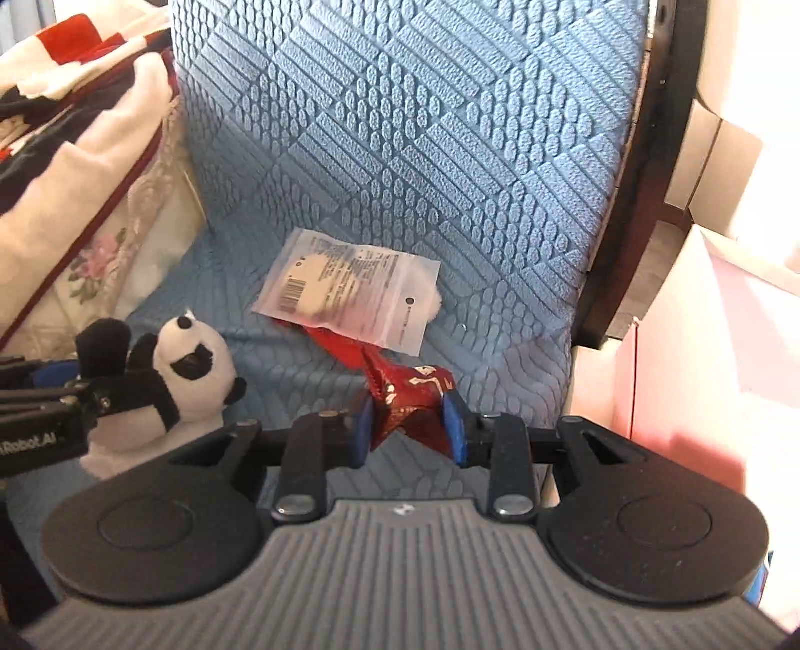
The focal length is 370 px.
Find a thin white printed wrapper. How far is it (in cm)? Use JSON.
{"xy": [370, 294], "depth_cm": 25.1}
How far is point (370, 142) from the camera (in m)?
0.239
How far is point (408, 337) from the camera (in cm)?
24.0
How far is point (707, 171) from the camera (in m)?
0.797
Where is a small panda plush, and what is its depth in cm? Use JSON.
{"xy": [184, 373], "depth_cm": 16.9}
